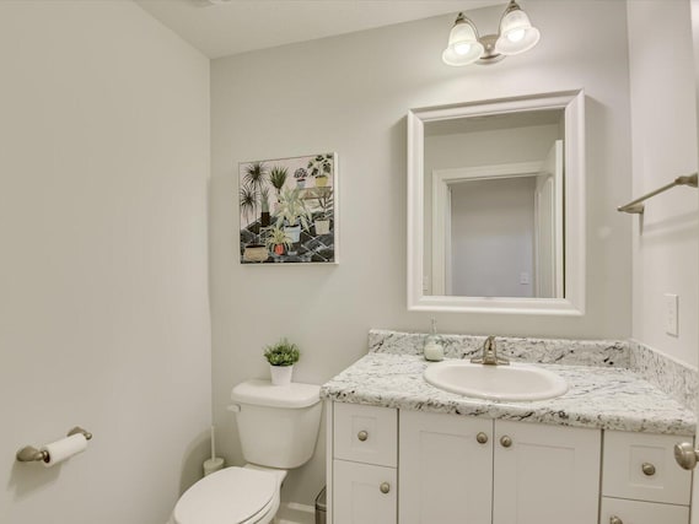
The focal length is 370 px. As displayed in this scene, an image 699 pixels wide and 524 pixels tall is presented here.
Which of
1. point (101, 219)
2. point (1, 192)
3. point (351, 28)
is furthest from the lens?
point (351, 28)

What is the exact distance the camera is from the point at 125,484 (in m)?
1.48

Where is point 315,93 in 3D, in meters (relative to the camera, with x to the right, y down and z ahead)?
(-0.16, -0.81, 1.79)

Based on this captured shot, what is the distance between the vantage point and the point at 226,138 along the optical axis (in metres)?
1.95

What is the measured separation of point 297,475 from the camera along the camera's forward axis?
5.90ft

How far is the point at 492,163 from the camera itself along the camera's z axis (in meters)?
1.52

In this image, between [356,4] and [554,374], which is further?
[356,4]

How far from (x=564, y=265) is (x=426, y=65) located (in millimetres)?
1031

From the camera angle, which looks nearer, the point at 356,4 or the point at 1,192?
the point at 1,192

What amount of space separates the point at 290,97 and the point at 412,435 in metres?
1.59

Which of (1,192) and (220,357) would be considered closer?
(1,192)

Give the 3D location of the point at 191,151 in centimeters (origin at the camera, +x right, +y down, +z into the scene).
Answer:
(-78, -55, 185)

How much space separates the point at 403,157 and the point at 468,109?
33 cm

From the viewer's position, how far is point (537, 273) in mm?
1480

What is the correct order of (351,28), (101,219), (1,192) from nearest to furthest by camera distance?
(1,192), (101,219), (351,28)

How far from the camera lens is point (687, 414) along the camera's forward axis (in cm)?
94

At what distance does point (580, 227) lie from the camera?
140 centimetres

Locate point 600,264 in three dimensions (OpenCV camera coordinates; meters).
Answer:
(0.97, 0.01, 1.41)

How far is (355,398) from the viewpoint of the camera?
3.79 feet

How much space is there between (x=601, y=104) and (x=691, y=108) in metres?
0.44

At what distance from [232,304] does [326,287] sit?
53cm

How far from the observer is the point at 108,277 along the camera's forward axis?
1.43 meters

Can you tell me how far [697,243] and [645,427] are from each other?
0.51 meters
